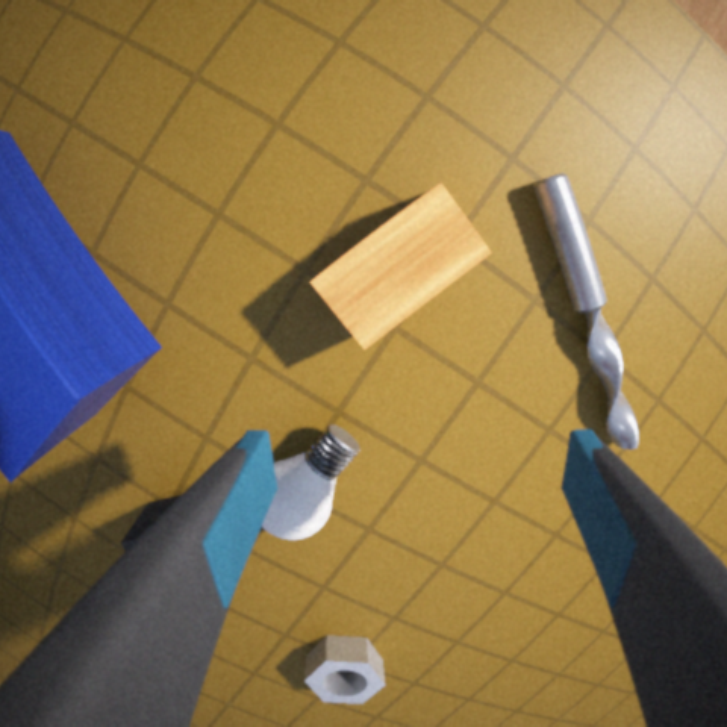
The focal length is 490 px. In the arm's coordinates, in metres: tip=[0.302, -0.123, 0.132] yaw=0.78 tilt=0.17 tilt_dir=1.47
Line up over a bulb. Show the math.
Bulb: at (309, 485)
Where the gripper would land: (392, 372)
Gap right in the image ≈ -0.030 m
Gap up in the image ≈ -0.031 m
Image right, in the arm's axes = (cos(yaw), sin(yaw)) = (cos(0.78), sin(0.78)) = (0.711, 0.703)
Image up, in the arm's axes = (-sin(yaw), cos(yaw)) = (-0.703, 0.711)
Move = gap right × image right + gap up × image up = -0.030 × (0.711, 0.703) + (-0.031) × (-0.703, 0.711) = (0.000, -0.043) m
New position = tip + move = (0.302, -0.123) + (0.000, -0.043) = (0.302, -0.166) m
Distance to move = √(0.000² + (-0.043)²) = 0.043 m
Lined up before the move (within 0.02 m)? 0.043 ≥ 0.02, so no
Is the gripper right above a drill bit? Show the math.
Drill bit: at (588, 300)
Where the gripper would land: (392, 372)
Gap right in the image ≈ 0.067 m
Gap up in the image ≈ 0.027 m
Image right, in the arm's axes = (cos(yaw), sin(yaw)) = (cos(0.78), sin(0.78)) = (0.711, 0.703)
Image up, in the arm's axes = (-sin(yaw), cos(yaw)) = (-0.703, 0.711)
Move = gap right × image right + gap up × image up = 0.067 × (0.711, 0.703) + 0.027 × (-0.703, 0.711) = (0.029, 0.066) m
New position = tip + move = (0.302, -0.123) + (0.029, 0.066) = (0.331, -0.057) m
Distance to move = √(0.029² + 0.066²) = 0.072 m
Lined up (within 0.02 m)? 0.072 ≥ 0.02, so no
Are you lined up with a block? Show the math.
Block: at (400, 265)
Where the gripper would land: (392, 372)
Gap right in the image ≈ 0.000 m
Gap up in the image ≈ 0.039 m
Image right, in the arm's axes = (cos(yaw), sin(yaw)) = (cos(0.78), sin(0.78)) = (0.711, 0.703)
Image up, in the arm's axes = (-sin(yaw), cos(yaw)) = (-0.703, 0.711)
Move = gap right × image right + gap up × image up = 0.000 × (0.711, 0.703) + 0.039 × (-0.703, 0.711) = (-0.027, 0.028) m
New position = tip + move = (0.302, -0.123) + (-0.027, 0.028) = (0.275, -0.095) m
Distance to move = √((-0.027)² + 0.028²) = 0.039 m
Lined up (within 0.02 m)? 0.039 ≥ 0.02, so no
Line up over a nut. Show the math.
Nut: at (344, 659)
Where the gripper would land: (392, 372)
Gap right in the image ≈ -0.025 m
Gap up in the image ≈ -0.126 m
Image right, in the arm's axes = (cos(yaw), sin(yaw)) = (cos(0.78), sin(0.78)) = (0.711, 0.703)
Image up, in the arm's axes = (-sin(yaw), cos(yaw)) = (-0.703, 0.711)
Move = gap right × image right + gap up × image up = -0.025 × (0.711, 0.703) + (-0.126) × (-0.703, 0.711) = (0.071, -0.107) m
New position = tip + move = (0.302, -0.123) + (0.071, -0.107) = (0.373, -0.230) m
Distance to move = √(0.071² + (-0.107)²) = 0.128 m
Lined up before the move (within 0.02 m)? 0.128 ≥ 0.02, so no
